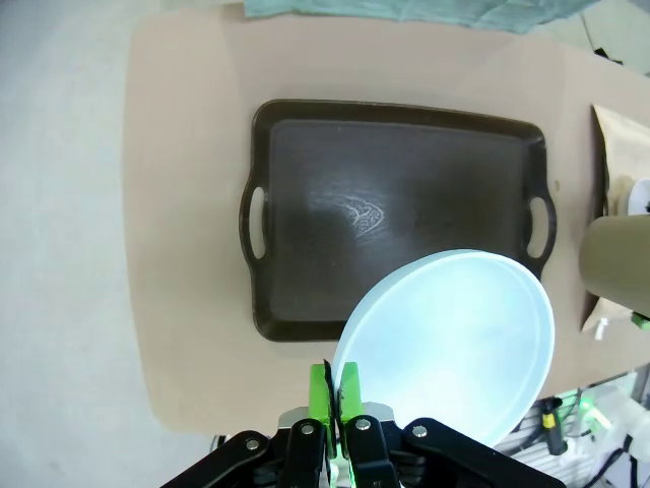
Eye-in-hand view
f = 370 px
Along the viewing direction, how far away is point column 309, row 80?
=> 423 millimeters
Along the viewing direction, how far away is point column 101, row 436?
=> 1359 millimeters
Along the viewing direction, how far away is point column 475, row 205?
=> 459 millimeters
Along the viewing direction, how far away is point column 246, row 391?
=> 474 millimeters
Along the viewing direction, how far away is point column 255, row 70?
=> 415 millimeters
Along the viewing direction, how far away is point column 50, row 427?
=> 1336 millimeters
